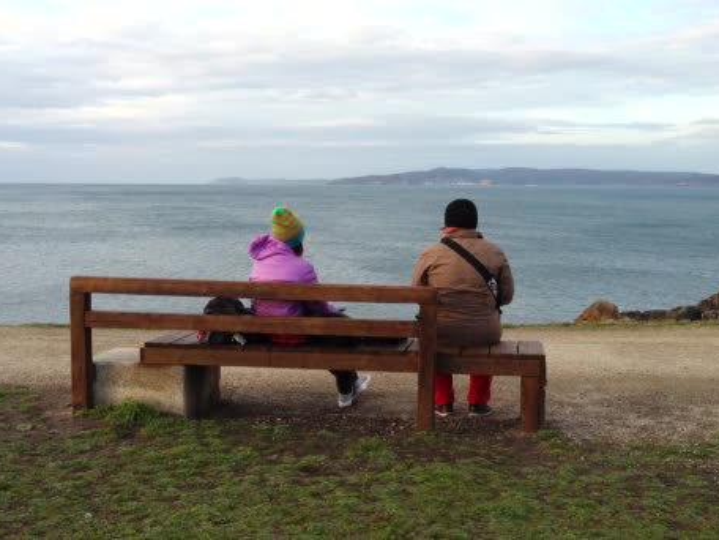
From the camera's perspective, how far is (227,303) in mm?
7185

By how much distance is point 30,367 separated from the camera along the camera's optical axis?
1002 cm

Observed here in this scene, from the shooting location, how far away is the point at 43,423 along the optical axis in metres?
7.29

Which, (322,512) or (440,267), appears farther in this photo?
(440,267)

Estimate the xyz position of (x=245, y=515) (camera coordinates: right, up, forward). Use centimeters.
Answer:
(-62, -133, 531)

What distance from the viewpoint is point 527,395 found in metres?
7.03

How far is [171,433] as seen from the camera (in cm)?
696

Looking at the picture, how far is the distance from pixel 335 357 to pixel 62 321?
22554 mm

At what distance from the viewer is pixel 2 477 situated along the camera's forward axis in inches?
235

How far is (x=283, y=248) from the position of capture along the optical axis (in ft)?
24.1

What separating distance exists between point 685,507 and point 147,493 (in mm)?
3082

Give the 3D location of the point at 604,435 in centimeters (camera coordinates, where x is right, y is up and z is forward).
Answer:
(180, -121, 717)

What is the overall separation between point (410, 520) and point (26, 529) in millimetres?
2031

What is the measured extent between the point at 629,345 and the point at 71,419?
7173 mm

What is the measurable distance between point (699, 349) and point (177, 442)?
7101mm

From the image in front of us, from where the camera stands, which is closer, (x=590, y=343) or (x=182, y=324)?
(x=182, y=324)

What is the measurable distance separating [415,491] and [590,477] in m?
1.16

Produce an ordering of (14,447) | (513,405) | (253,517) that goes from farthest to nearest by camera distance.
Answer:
(513,405) > (14,447) > (253,517)

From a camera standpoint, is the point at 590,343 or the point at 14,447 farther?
the point at 590,343

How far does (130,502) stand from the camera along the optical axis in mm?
5521

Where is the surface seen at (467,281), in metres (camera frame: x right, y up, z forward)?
(0.80, -0.09, 7.28)

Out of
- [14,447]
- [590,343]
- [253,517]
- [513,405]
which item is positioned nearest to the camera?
[253,517]

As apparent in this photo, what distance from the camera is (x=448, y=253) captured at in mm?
7383
